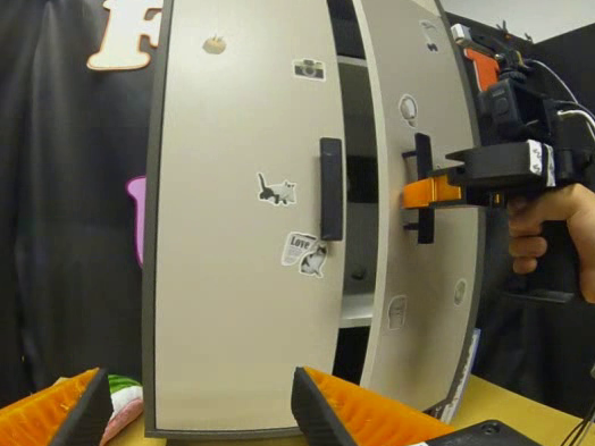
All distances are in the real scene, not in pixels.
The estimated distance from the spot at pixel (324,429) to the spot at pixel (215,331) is 36.1 centimetres.
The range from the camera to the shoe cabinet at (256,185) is 45.1 centimetres.
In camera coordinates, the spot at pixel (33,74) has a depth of 70.4 centimetres.
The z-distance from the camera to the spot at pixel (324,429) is 10.6 centimetres.
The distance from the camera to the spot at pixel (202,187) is 43.0 centimetres.
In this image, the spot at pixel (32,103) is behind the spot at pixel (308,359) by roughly 22.2 centimetres.
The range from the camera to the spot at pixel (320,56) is 49.1 centimetres.
